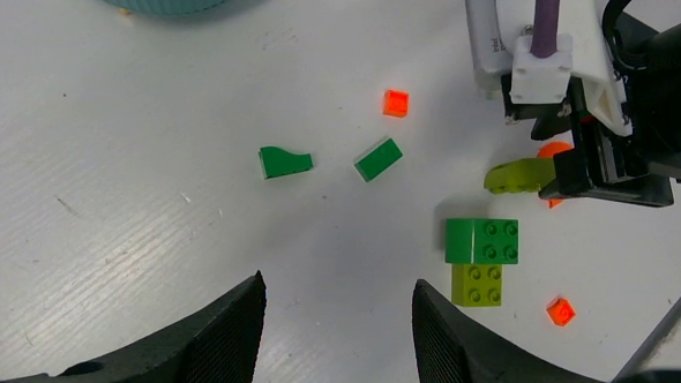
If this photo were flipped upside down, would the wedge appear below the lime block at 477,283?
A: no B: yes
B
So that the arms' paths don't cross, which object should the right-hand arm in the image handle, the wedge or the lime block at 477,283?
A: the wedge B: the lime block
B
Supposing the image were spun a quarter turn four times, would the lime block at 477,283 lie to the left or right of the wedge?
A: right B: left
A
